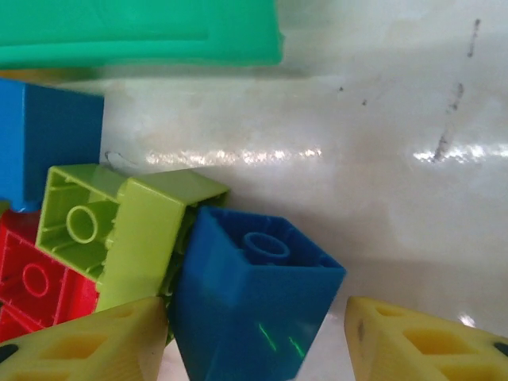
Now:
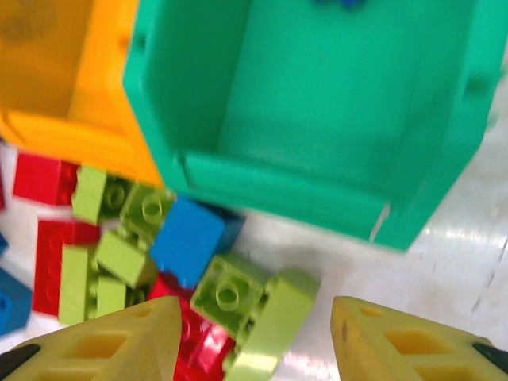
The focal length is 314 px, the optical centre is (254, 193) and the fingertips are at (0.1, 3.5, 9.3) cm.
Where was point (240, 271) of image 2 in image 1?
[89, 185]
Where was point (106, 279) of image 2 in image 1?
out of view
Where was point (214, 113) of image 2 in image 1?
out of view
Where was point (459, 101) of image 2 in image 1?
out of view
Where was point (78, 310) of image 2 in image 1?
out of view
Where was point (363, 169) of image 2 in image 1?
out of view
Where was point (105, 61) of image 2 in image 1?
out of view
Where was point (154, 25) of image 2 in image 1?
out of view
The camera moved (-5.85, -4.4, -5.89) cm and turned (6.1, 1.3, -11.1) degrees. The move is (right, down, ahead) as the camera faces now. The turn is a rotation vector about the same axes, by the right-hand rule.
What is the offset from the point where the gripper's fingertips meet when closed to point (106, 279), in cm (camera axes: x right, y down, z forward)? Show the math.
Same point in image 1: out of view, so can't triangulate
Depth by eye ≈ 18.2 cm
Right of the camera = (x - centre x) * depth / focal length = (106 - 254) * 18.2 / 314 = -8.6 cm
Down from the camera = (y - centre y) * depth / focal length = (279 - 193) * 18.2 / 314 = 5.0 cm
Offset = (right, down, depth) - fingertips = (-8.6, 5.0, 18.2) - (0.1, 3.5, 9.3) = (-8.7, 1.5, 8.9) cm
Is that point where the fingertips would close? no
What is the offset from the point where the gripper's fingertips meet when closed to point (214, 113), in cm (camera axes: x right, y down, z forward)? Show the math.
Same point in image 1: out of view, so can't triangulate
Depth by eye ≈ 17.3 cm
Right of the camera = (x - centre x) * depth / focal length = (214 - 254) * 17.3 / 314 = -2.2 cm
Down from the camera = (y - centre y) * depth / focal length = (113 - 193) * 17.3 / 314 = -4.4 cm
Offset = (right, down, depth) - fingertips = (-2.2, -4.4, 17.3) - (0.1, 3.5, 9.3) = (-2.3, -7.9, 8.0) cm
Is that point where the fingertips would close? no
